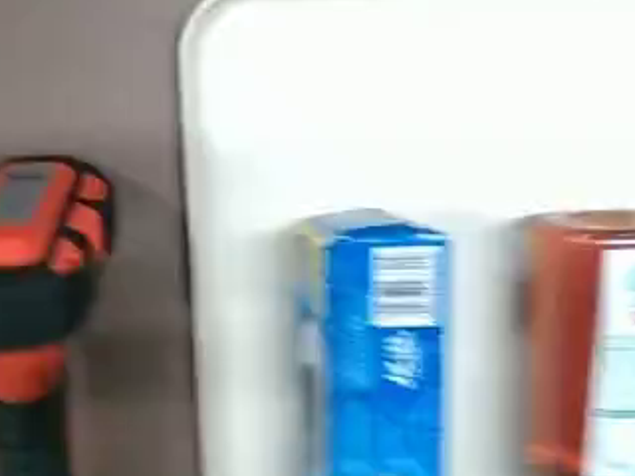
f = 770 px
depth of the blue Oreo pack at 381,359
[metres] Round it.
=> 0.33 m
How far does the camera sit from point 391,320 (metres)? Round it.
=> 0.32 m
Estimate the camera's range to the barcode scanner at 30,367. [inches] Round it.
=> 12 in
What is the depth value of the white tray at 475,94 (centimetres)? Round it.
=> 37 cm
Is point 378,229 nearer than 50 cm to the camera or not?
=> Yes
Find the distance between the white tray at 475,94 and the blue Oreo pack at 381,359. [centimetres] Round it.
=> 13 cm
